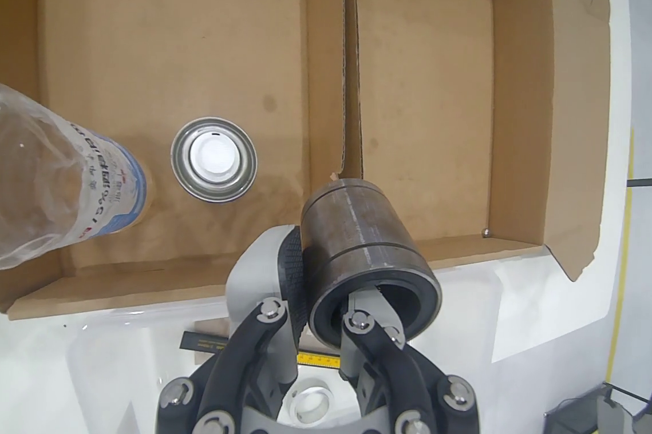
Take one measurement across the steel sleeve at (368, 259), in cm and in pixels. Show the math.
Physical size ≈ 5.0 cm
Edge pixels: (303, 268), (420, 252)
Size in pixels = √((420 - 303)² + (268 - 252)²) = 118 px
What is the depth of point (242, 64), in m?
0.22
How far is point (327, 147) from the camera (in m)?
0.21
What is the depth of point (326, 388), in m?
0.29
